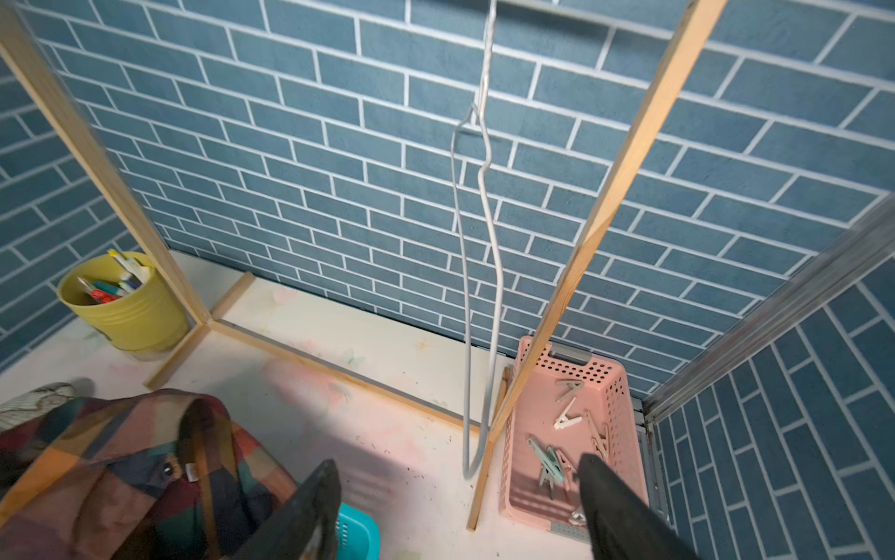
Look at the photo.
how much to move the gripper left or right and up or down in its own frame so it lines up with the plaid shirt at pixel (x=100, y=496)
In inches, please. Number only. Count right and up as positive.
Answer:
[-14.0, -8.9]
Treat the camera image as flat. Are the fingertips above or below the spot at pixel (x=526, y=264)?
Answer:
below
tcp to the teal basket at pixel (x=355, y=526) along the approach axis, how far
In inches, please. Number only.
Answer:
6.4
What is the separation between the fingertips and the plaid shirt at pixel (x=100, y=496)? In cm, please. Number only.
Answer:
44.1
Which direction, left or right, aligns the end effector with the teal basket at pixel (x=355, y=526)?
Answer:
left
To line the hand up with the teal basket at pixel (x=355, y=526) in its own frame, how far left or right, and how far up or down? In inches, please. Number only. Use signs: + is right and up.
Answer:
[-4.7, -12.8]
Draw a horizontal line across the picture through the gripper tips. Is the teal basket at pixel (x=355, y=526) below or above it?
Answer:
below
